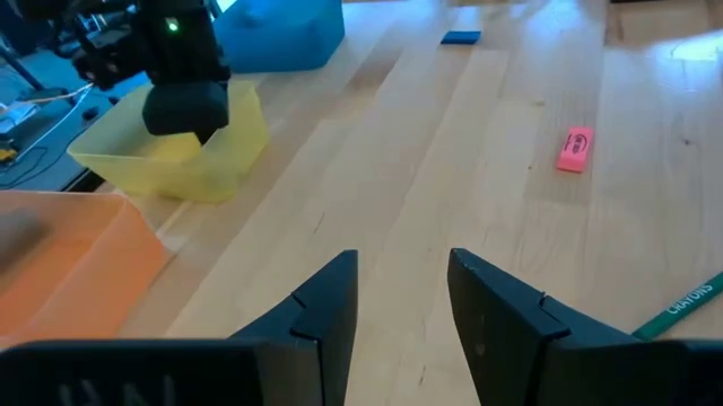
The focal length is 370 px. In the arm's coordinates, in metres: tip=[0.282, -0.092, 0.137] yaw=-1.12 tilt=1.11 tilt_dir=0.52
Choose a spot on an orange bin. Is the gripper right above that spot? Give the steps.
Orange bin: at (69, 308)
Where the gripper would land: below the image
Gap right in the image ≈ -0.247 m
Gap up in the image ≈ 0.067 m
Image right, in the arm's axes = (cos(yaw), sin(yaw)) = (cos(-1.12), sin(-1.12)) = (0.436, -0.900)
Image up, in the arm's axes = (-sin(yaw), cos(yaw)) = (0.900, 0.436)
Move = gap right · image right + gap up · image up = -0.247 · (0.436, -0.900) + 0.067 · (0.900, 0.436) = (-0.047, 0.252) m
Target = tip + move = (0.282, -0.092) + (-0.047, 0.252) = (0.235, 0.160) m
Length of the move = √((-0.047)² + 0.252²) = 0.256 m
Lined up (within 0.02 m)? 0.256 ≥ 0.02, so no
